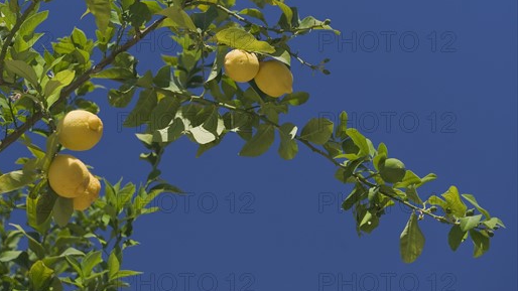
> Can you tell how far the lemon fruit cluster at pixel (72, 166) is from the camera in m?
1.98 m
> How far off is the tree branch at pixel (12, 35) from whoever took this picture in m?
2.06 m
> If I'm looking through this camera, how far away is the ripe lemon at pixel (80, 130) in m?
1.98 m
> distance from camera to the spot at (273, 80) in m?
2.20 m
